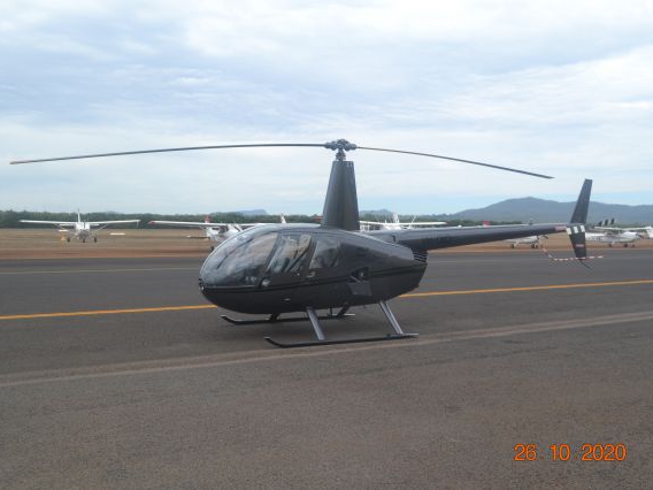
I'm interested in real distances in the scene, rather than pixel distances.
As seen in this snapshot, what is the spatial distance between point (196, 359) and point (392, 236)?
14.4 feet

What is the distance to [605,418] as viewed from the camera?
5971mm

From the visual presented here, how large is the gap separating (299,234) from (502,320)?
4799mm

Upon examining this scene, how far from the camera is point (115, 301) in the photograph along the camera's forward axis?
13.6 m

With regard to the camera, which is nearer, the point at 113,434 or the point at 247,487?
the point at 247,487

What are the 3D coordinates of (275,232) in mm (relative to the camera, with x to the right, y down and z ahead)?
(-803, -189, 9548)

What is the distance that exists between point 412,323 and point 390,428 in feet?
19.6

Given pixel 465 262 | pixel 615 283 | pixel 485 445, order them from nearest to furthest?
pixel 485 445
pixel 615 283
pixel 465 262

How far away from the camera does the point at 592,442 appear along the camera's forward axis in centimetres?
532

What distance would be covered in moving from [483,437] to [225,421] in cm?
235

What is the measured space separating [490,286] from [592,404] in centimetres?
1160

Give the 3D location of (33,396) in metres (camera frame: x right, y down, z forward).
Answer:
(-3.08, 1.59, 6.40)

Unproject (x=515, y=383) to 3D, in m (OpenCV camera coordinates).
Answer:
(2.24, 1.64, 7.19)

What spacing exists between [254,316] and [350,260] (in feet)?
9.16

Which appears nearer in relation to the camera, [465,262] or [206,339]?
[206,339]

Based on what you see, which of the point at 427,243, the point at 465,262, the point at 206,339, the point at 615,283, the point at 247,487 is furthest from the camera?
the point at 465,262

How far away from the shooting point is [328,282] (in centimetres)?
970

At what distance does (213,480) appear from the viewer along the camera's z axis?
4.43 metres

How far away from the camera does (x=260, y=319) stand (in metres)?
11.3

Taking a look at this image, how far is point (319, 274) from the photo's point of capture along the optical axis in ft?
31.5

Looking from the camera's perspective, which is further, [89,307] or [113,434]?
[89,307]

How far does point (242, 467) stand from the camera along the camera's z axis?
4661 mm

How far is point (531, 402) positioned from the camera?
6.46 m
